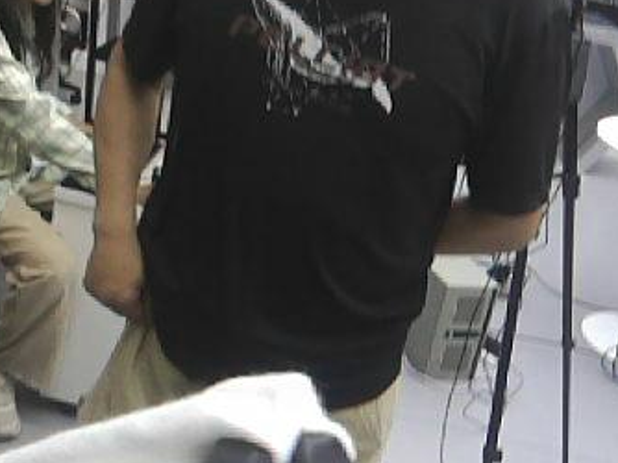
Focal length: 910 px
**Question:** How long would a straight line from point <339, 4> to point <215, 325> be in mm?
**Answer:** 394

**Question:** What's the distance to point <315, 112> from the camera position in mm?
**Answer:** 921

**Question:** How far away does point <102, 325> sit from the point where this was shot in mm?
**Answer:** 2262

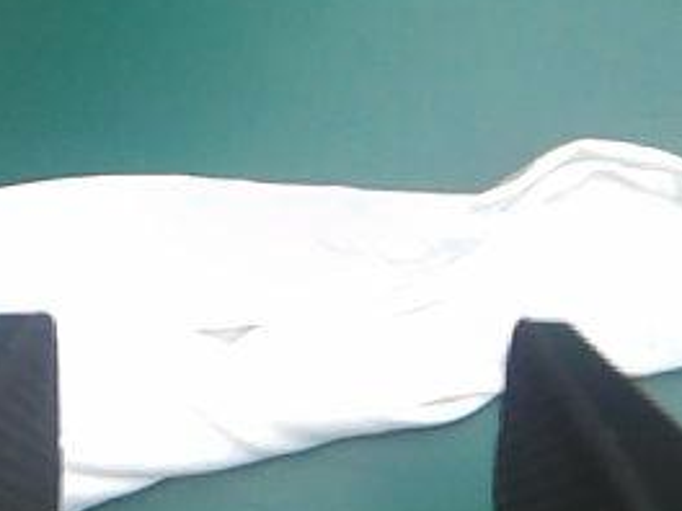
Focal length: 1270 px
**Question:** How long would a straight line from point <665, 215> to point <254, 357> be in mm?
**Answer:** 122

**Question:** What's the distance to point <662, 150> from the camera position in mm?
**Answer:** 375

**Question:** How far away does point <649, 334> sit from the point where this was shot in mm?
**Answer:** 363

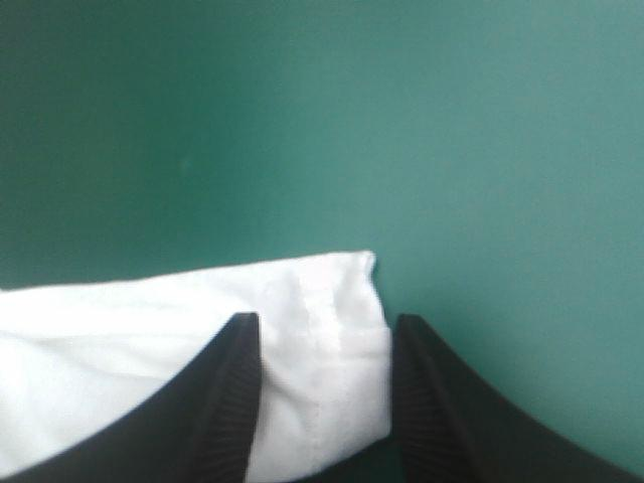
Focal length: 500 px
**Question:** How long would a straight line from point <624, 114> to point <310, 66> be in mm?
**Answer:** 89

**Question:** What's the distance to point <310, 66> from the camera position in mm?
**Answer:** 157

**Question:** How far away does point <145, 261> sit from the point where this was shot in mm?
**Answer:** 154

